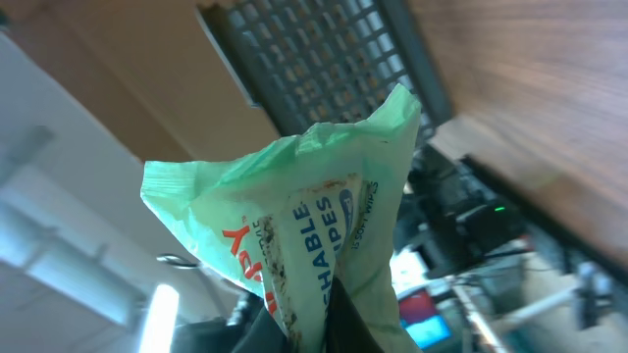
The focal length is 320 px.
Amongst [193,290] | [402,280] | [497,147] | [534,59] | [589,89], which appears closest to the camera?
[589,89]

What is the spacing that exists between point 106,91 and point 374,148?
3.230ft

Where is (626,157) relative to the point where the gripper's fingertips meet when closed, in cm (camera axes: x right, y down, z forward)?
(26.0, -5.0, 16.5)

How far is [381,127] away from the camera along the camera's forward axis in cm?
9.7

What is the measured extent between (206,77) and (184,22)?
0.485ft

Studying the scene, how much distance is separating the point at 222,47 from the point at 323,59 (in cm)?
15.1

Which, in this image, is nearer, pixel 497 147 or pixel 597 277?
pixel 597 277

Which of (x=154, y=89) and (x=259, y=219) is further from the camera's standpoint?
(x=154, y=89)

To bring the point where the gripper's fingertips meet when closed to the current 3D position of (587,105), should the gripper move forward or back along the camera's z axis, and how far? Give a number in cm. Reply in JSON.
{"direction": "forward", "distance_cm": 17.2}

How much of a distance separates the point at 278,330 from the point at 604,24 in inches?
11.54

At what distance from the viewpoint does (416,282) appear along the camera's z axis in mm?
479

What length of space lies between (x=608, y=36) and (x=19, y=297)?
2.620 meters

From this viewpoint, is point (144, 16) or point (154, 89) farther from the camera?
point (154, 89)

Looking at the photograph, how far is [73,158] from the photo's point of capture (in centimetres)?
209.0

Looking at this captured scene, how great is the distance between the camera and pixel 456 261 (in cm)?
44.0

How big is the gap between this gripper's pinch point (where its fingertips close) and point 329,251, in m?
0.020

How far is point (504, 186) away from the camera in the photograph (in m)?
0.504

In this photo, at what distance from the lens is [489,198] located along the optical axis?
1.670ft

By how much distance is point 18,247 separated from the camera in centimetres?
172.9

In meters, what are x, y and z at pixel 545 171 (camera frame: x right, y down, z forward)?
(0.282, -0.005, 0.380)

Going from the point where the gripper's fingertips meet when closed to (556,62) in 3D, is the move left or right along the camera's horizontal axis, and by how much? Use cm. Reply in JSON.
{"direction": "right", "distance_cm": 21.3}

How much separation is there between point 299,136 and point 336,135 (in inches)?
0.42

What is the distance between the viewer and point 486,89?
40.7 cm

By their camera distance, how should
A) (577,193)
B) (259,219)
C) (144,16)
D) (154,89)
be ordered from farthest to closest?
(154,89), (144,16), (577,193), (259,219)

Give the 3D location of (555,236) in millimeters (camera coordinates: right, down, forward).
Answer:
(313, 79, 403)

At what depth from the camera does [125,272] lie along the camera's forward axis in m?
2.448

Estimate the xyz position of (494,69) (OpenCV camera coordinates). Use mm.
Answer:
(212, -123, 366)
